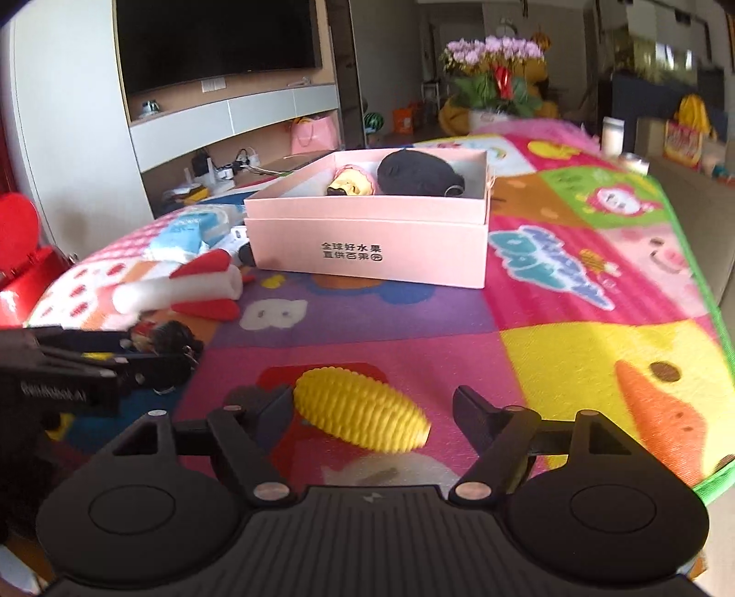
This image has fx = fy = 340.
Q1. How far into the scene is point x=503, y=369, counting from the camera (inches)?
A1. Point x=503, y=369 sits about 7.0 in away.

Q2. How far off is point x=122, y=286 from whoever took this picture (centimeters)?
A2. I'd estimate 25.8 cm.

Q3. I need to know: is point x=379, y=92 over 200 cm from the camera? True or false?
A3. True

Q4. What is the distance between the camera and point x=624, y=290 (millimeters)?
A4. Maybe 245 mm.

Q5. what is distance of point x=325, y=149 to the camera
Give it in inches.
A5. Estimated at 87.1 in.

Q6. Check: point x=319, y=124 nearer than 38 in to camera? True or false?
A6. False

